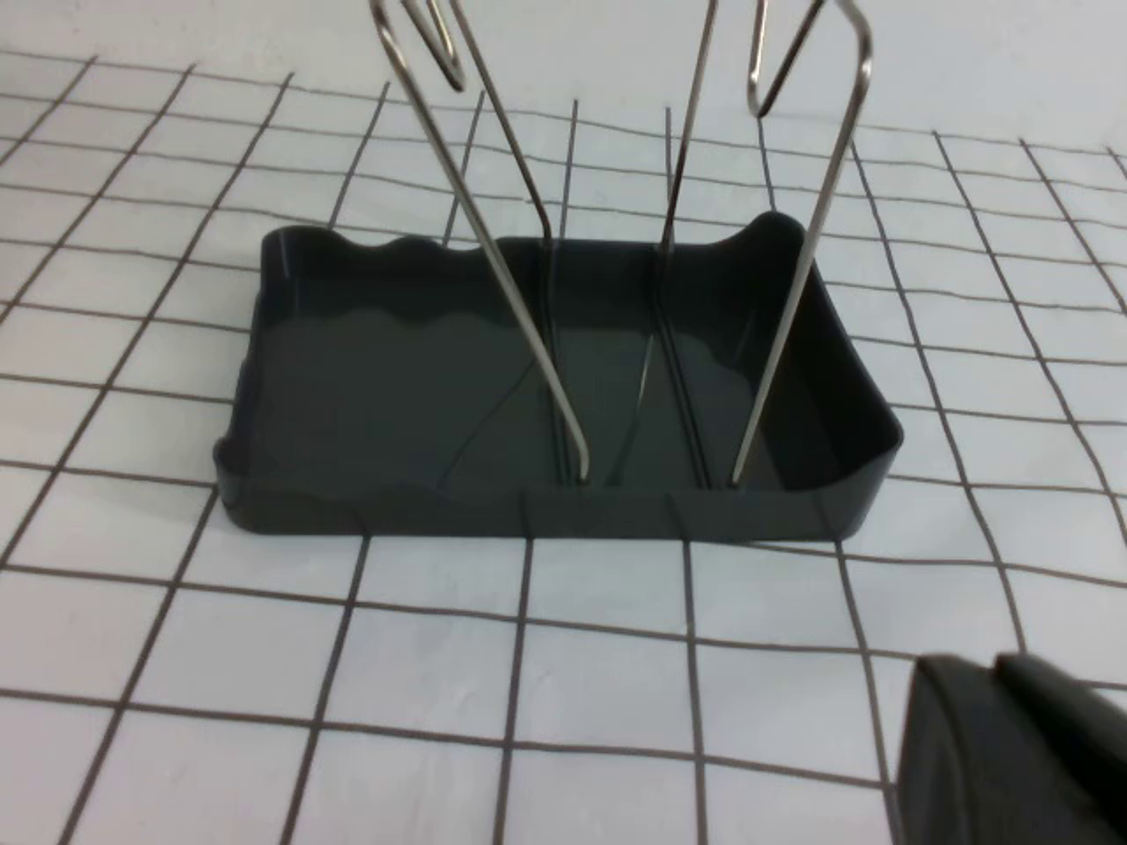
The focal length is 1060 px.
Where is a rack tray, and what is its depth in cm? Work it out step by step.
Pixel: (407, 405)
Opposite edges: (236, 390), (868, 374)
Size in pixels = √((868 - 236)² + (390 - 374)²) = 632 px
Physical size ≈ 21.2 cm
Distance from the camera = focal length · physical size / size in pixels = 1060 · 21.2 / 632 = 35.6 cm
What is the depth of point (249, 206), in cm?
45.8
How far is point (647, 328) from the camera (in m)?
0.424
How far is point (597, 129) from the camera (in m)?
0.541
